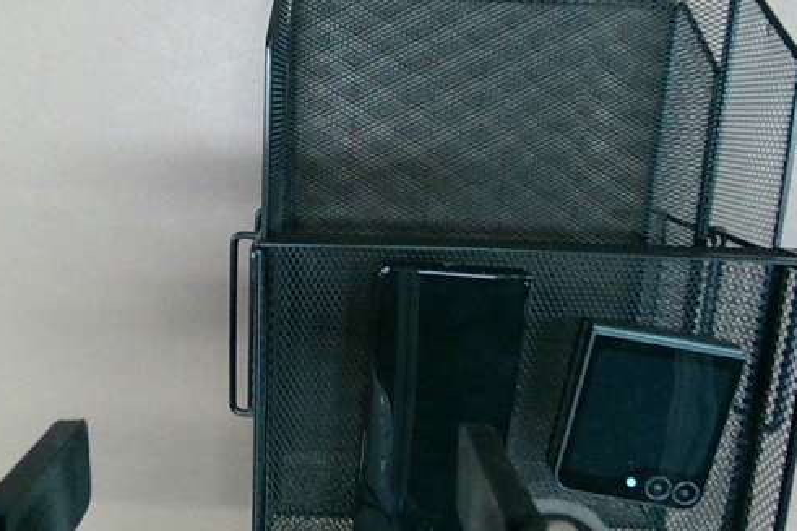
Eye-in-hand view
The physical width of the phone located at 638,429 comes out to 0.074 m.
